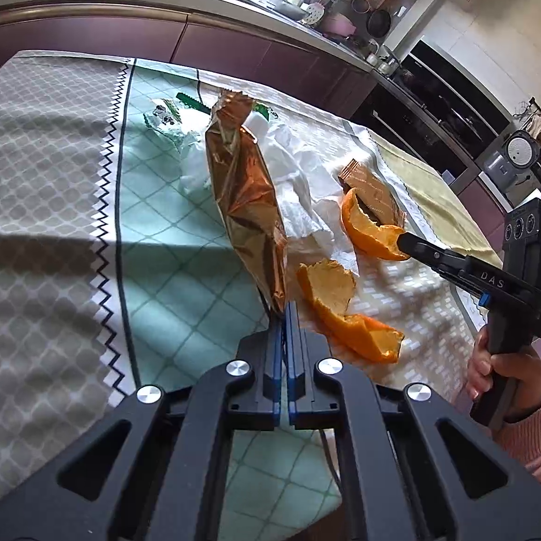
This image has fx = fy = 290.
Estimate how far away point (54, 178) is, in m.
0.138
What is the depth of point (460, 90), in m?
1.579
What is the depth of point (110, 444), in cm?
4.8
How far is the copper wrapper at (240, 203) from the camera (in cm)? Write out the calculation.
Real size: about 2.2 cm
Edge pixels: (219, 209), (275, 195)
Size in pixels = sqrt((275 - 219)^2 + (209 - 195)^2) = 58 px
Depth = focal length * real size / size in pixels = 290 * 2.2 / 58 = 11.0 cm
